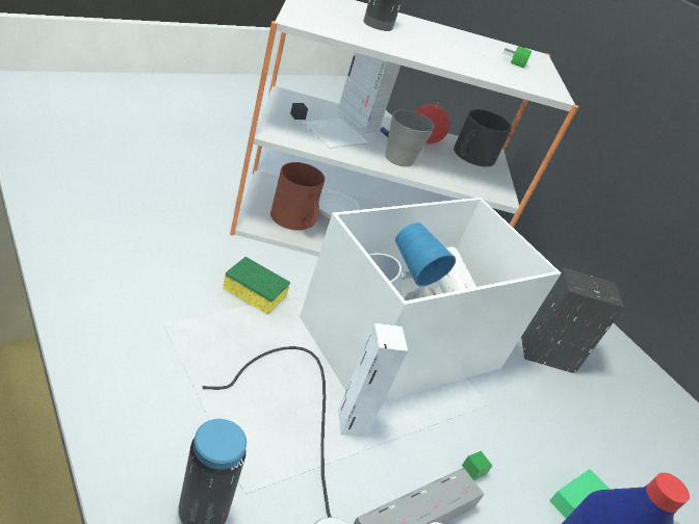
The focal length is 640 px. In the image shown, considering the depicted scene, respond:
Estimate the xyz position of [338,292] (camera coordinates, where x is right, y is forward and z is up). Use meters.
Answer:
(-0.017, 0.963, -0.046)

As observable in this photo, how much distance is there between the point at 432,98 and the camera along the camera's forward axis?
1.678 m

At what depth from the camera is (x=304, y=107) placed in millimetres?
1173

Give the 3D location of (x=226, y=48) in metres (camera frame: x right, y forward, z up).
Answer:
(-0.333, 1.701, 0.577)

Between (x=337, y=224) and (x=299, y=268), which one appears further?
(x=299, y=268)

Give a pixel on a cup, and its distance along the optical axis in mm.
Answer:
[422,254], 950 mm

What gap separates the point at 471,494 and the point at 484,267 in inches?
15.83

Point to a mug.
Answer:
[481, 138]

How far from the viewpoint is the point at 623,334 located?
1302 millimetres

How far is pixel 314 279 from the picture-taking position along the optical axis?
40.15 inches

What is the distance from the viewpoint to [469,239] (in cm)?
113.9

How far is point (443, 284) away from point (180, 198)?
0.553 meters

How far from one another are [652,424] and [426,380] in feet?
1.370

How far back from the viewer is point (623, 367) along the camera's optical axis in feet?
4.002

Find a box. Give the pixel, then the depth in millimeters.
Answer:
(571, 320), 1095 millimeters

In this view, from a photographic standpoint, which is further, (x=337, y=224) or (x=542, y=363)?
(x=542, y=363)

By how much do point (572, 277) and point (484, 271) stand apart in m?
0.143

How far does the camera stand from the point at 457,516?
0.863 meters

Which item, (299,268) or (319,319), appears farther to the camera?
(299,268)

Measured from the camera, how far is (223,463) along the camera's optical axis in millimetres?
660
